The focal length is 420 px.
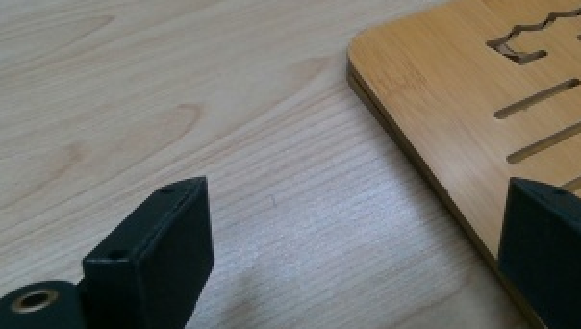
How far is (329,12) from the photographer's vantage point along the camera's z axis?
175 mm

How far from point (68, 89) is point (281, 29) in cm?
8.3

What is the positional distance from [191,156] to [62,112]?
0.172ft

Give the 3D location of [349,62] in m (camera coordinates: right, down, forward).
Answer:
(0.021, -0.037, 0.151)

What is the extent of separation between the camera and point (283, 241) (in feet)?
0.405

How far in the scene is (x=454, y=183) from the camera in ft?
0.397

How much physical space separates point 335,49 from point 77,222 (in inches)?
4.28

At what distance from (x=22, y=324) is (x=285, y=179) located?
3.35 inches

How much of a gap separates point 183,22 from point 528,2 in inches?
5.41

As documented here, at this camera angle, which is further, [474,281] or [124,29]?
[124,29]

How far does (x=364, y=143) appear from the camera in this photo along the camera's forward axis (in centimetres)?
14.0

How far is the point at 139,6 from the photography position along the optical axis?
18.3 centimetres

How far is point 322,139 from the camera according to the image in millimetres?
142

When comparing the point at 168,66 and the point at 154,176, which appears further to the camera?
the point at 168,66

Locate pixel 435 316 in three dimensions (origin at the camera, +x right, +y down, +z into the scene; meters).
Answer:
(0.039, 0.041, 0.109)

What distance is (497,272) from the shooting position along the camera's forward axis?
4.35 inches

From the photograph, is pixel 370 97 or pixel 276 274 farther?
pixel 370 97

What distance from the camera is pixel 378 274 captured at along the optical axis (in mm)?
116

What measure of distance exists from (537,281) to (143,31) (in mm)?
163

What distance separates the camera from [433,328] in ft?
0.352

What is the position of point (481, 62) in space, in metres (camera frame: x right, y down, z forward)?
(0.068, -0.036, 0.145)

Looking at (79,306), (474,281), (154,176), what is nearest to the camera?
(79,306)

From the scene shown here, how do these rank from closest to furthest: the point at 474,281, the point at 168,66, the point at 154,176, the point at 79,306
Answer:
1. the point at 79,306
2. the point at 474,281
3. the point at 154,176
4. the point at 168,66
